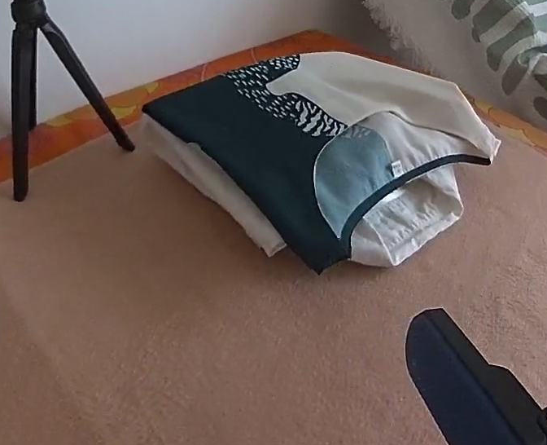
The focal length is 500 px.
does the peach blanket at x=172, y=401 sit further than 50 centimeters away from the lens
No
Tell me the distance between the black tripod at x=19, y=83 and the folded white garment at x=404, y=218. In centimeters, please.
Around 35.5 centimeters
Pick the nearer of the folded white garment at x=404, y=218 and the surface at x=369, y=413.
The surface at x=369, y=413
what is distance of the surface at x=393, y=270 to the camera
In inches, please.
Around 15.1 inches
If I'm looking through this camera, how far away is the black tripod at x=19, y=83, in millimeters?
Around 388 millimeters
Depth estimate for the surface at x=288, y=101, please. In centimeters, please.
Around 45.1 centimeters
